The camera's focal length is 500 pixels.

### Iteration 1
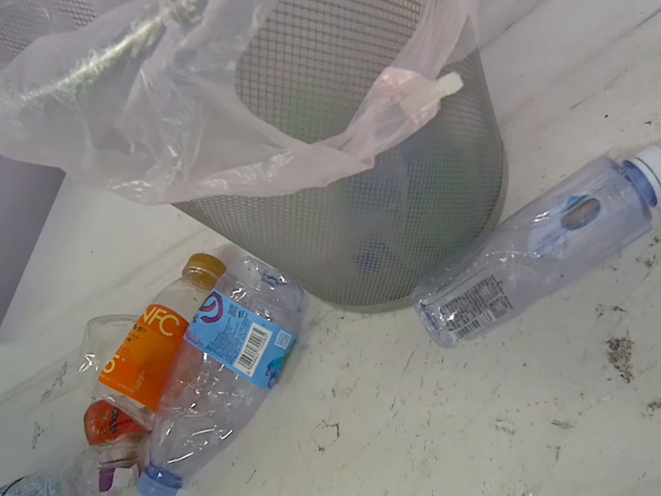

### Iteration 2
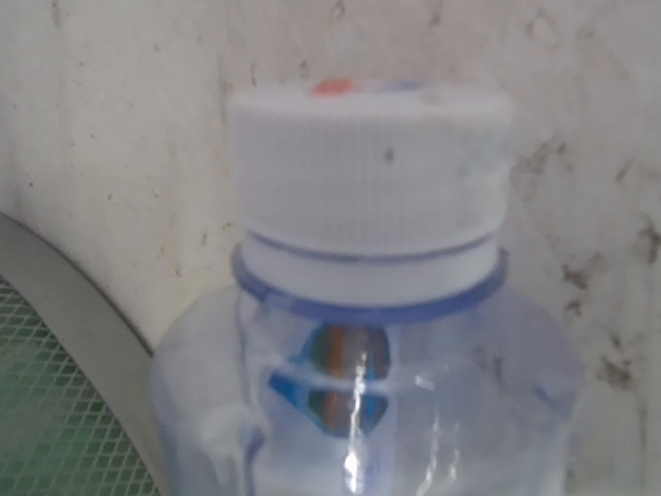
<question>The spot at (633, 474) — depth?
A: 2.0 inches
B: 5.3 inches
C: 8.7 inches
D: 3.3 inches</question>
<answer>D</answer>
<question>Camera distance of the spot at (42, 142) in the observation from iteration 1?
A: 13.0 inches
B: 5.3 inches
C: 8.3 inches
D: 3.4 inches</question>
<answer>C</answer>
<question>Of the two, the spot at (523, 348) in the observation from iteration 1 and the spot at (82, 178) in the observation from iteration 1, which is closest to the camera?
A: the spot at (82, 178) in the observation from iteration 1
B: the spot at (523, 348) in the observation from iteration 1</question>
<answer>A</answer>
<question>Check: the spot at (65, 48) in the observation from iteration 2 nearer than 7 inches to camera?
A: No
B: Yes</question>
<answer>B</answer>
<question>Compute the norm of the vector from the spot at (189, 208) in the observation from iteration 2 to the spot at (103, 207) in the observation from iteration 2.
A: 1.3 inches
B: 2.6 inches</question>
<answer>A</answer>
